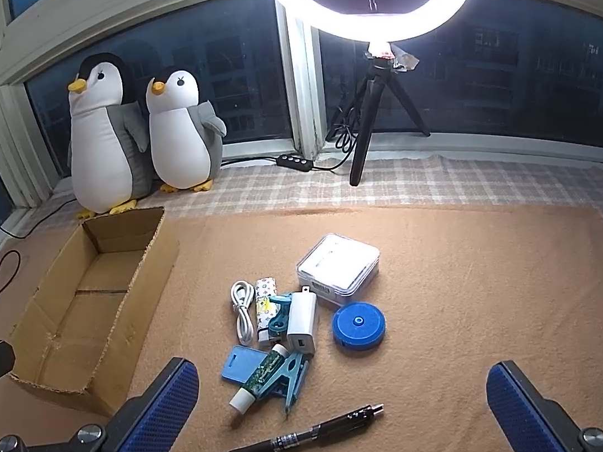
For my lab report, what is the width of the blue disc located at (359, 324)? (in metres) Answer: I'd put it at 0.048 metres.
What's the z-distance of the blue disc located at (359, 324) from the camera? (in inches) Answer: Around 12.3 inches.
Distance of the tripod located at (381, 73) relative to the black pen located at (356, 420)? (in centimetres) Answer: I get 43.6 centimetres.
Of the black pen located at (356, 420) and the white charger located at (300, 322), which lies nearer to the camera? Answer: The black pen is the nearer one.
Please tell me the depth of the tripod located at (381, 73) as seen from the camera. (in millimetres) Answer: 434 millimetres from the camera.
